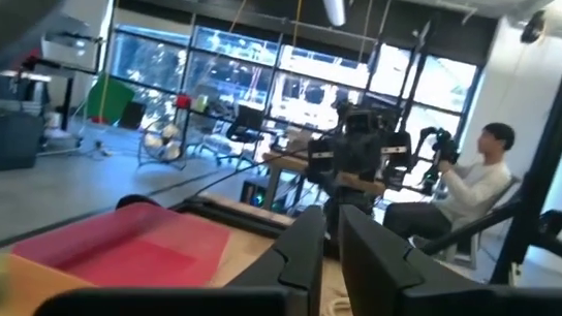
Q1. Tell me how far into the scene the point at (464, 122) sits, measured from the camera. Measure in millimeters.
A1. 4410 millimeters.

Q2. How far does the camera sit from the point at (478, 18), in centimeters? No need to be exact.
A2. 424 centimeters.

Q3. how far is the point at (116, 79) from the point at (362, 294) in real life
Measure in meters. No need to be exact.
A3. 6.02 meters.

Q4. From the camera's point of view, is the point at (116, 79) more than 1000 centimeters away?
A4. No.

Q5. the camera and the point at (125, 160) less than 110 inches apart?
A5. No.

